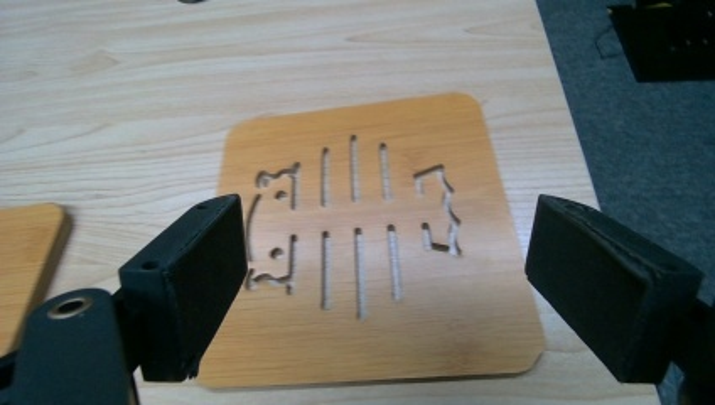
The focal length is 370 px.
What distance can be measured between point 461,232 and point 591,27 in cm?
133.1

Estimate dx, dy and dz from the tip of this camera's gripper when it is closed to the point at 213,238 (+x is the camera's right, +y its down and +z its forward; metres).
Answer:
(-0.041, 0.002, -0.031)

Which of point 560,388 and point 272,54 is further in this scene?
point 272,54

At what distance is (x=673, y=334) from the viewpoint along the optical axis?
64 millimetres

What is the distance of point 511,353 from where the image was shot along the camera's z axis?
135 mm

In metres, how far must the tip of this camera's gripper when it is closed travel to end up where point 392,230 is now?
0.056

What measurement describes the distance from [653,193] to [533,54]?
0.887m

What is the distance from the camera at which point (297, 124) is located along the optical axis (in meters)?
0.208

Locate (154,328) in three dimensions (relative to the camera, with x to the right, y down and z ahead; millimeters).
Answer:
(-37, 23, 67)

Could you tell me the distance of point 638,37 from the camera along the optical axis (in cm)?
109.4

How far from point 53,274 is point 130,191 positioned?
54 mm

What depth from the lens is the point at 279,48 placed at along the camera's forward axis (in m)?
0.248

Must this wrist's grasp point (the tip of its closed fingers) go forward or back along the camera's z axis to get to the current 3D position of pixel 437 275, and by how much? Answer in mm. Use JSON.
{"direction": "forward", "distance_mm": 41}

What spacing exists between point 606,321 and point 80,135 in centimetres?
28.7

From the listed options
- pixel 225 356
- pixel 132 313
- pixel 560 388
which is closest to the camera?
pixel 132 313

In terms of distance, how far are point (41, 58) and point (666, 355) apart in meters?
0.400

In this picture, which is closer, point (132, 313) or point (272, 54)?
point (132, 313)

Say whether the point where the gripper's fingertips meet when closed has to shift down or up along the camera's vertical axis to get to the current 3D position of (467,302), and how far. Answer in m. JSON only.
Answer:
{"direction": "down", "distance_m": 0.034}

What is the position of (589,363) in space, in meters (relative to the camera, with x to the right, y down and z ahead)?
(0.084, 0.058, 0.131)

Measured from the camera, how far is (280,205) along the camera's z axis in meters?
0.184

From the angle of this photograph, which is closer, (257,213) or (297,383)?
(297,383)

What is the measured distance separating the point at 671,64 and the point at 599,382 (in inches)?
50.91

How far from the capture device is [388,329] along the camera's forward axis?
0.478 ft

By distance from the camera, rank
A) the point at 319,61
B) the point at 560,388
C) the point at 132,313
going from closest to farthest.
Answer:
the point at 132,313 → the point at 560,388 → the point at 319,61

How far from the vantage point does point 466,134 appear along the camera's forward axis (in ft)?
0.613

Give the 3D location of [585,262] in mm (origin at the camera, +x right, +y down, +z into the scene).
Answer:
(48, 13, 77)

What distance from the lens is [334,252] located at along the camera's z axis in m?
0.166
